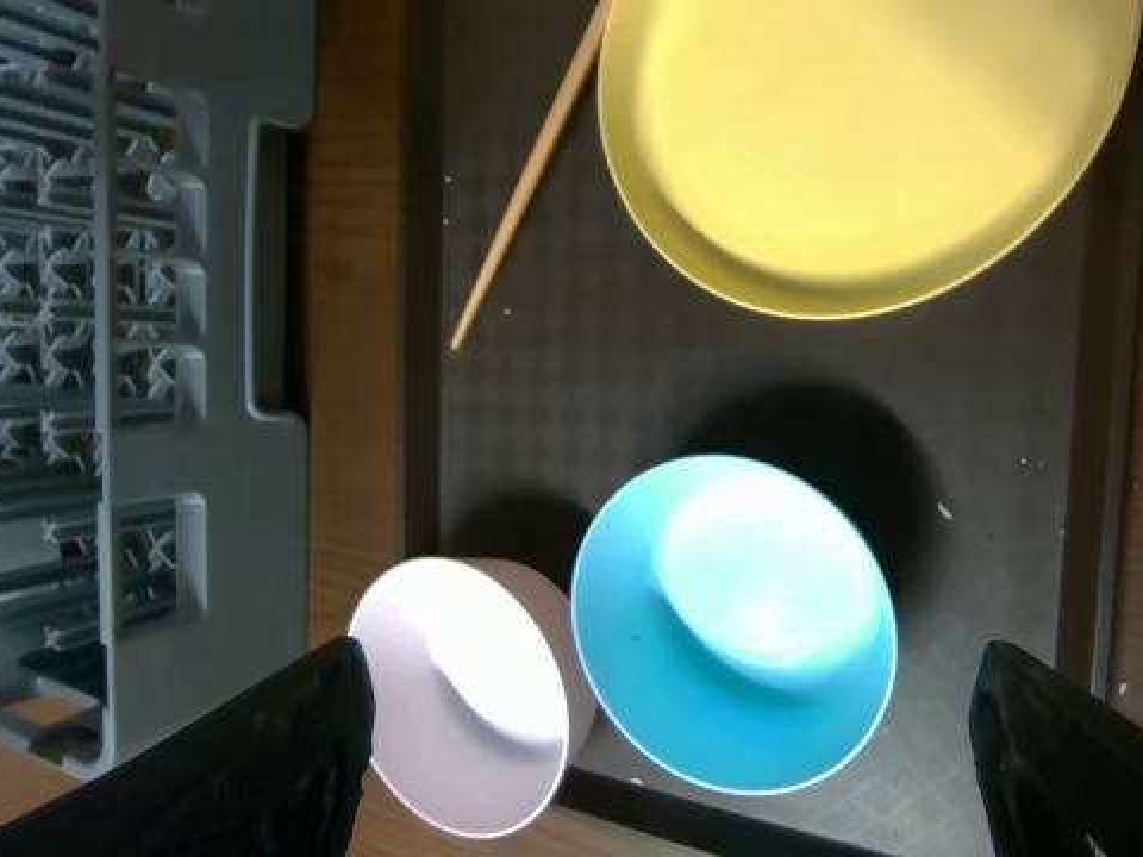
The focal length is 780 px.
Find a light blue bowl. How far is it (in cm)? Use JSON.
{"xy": [734, 620], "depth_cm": 31.4}
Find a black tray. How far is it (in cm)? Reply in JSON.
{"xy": [915, 405], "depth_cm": 28.1}
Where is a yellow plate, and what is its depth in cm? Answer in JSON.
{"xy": [851, 139], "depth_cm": 28.3}
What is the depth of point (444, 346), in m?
0.371
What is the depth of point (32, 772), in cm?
55.8
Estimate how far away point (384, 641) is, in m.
0.357
